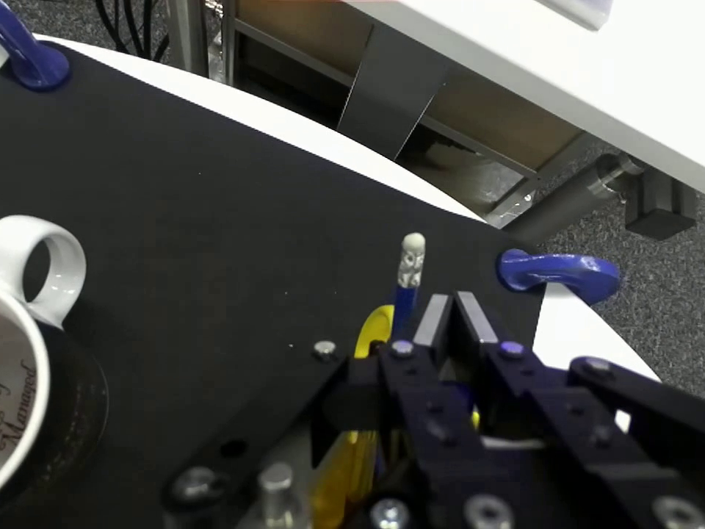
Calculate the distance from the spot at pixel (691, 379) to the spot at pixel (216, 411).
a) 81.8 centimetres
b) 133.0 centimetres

b) 133.0 centimetres

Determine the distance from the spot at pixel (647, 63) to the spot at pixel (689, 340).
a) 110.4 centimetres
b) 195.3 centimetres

a) 110.4 centimetres

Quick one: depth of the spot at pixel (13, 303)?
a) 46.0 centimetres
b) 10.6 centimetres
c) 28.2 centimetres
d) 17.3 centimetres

d) 17.3 centimetres

